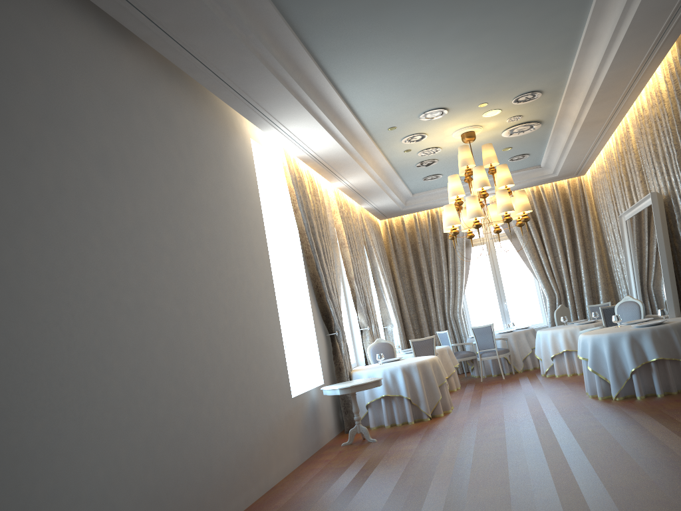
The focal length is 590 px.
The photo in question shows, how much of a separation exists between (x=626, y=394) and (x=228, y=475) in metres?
5.15

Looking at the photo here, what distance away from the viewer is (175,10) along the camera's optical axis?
453 centimetres

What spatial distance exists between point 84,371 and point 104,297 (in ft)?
1.84

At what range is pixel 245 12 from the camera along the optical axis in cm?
501

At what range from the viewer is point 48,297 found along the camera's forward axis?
140 inches

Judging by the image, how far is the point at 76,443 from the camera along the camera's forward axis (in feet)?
11.6

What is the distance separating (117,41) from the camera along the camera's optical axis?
4892 mm

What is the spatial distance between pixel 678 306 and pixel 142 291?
23.8ft

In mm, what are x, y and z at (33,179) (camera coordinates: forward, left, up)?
(3622, 1885, 464)

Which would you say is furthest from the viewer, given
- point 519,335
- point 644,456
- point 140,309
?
point 519,335

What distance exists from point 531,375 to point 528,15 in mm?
7334

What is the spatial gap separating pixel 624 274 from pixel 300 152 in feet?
25.6

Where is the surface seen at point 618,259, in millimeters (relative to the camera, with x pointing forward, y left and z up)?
(12546, -5906, -78)

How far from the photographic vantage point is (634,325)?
7543 mm

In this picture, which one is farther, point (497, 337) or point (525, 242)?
point (525, 242)

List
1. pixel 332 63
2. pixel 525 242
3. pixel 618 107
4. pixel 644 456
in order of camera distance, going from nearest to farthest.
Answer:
pixel 644 456, pixel 332 63, pixel 618 107, pixel 525 242

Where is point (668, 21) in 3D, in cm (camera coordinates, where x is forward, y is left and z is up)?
(628, -349, 249)

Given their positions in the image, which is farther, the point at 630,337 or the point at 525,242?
the point at 525,242

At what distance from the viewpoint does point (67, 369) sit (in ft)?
11.7

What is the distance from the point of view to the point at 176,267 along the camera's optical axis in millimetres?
5076

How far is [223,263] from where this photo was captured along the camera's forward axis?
599 cm

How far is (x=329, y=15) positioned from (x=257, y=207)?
259 cm

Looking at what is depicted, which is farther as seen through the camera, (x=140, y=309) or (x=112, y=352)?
(x=140, y=309)
